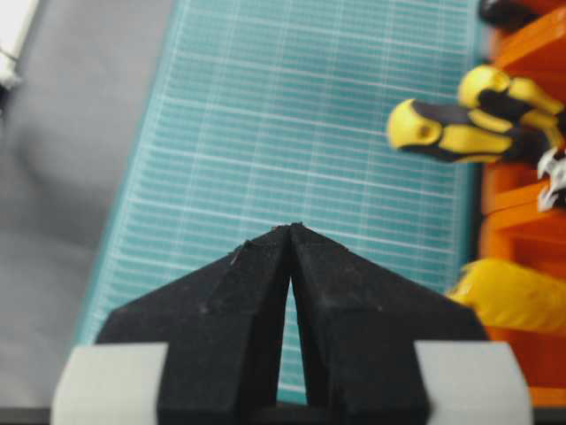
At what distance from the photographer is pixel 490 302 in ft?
0.953

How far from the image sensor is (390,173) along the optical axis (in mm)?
478

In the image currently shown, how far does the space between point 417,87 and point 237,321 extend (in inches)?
17.96

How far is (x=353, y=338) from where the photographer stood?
0.084 m

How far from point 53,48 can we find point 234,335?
55.9cm

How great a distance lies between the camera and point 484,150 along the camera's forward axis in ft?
1.045

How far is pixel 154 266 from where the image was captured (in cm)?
43.6

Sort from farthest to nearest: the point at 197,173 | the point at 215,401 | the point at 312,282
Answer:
the point at 197,173 > the point at 312,282 > the point at 215,401

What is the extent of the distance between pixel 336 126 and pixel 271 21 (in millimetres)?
110

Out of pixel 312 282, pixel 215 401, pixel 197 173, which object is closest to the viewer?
pixel 215 401

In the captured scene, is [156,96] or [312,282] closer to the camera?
[312,282]

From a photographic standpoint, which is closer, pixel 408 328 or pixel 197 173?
pixel 408 328

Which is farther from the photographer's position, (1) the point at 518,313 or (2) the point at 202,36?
(2) the point at 202,36

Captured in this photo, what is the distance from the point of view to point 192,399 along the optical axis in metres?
0.072

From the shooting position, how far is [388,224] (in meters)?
0.467

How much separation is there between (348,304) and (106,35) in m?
0.522

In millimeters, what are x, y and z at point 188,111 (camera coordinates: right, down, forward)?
(-74, -90, 469)

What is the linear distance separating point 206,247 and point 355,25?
239 mm

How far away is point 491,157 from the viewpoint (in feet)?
1.061

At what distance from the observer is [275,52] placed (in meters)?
0.492

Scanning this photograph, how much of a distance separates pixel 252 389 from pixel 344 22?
0.476 metres

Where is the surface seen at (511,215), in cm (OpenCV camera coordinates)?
(12.8, -0.3, 31.8)

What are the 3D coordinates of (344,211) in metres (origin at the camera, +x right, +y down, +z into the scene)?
(0.052, -0.008, 0.464)
